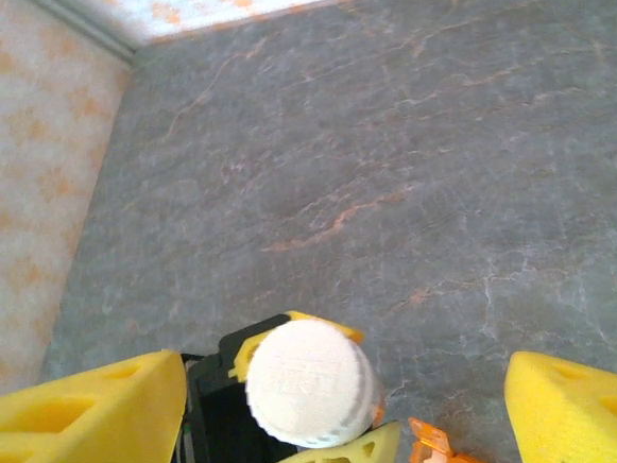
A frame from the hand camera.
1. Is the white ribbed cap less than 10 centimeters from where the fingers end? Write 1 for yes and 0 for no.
1
